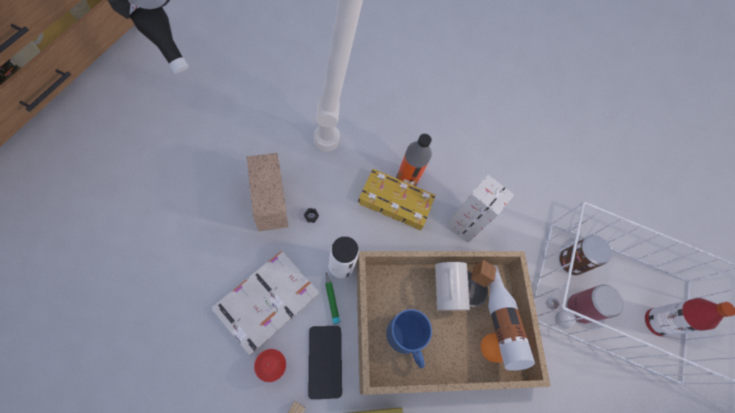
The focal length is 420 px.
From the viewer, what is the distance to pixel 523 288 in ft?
3.196

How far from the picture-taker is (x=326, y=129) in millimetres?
1052

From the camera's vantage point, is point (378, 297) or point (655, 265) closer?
point (378, 297)

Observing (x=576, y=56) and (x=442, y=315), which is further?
(x=576, y=56)

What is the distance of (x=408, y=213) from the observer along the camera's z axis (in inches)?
41.17

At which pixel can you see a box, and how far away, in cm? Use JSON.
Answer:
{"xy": [480, 208], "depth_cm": 92.7}

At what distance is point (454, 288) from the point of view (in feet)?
3.012

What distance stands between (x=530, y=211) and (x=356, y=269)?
0.505 meters

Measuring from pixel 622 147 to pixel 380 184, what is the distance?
30.31 inches

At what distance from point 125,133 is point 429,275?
86.3 centimetres

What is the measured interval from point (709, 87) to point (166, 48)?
1.655m

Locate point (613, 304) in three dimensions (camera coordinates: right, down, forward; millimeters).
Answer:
(552, 220, 934)

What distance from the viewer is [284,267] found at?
976mm

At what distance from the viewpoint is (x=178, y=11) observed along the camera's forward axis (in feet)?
4.144

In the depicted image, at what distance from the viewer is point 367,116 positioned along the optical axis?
3.907 feet

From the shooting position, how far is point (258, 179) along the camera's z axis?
0.966 metres

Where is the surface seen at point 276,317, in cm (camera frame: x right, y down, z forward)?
(-20.3, 24.9, 92.9)

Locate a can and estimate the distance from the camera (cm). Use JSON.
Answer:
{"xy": [596, 303], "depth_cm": 93.0}

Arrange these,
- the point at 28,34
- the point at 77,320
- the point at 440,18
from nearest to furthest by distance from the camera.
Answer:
the point at 77,320
the point at 28,34
the point at 440,18
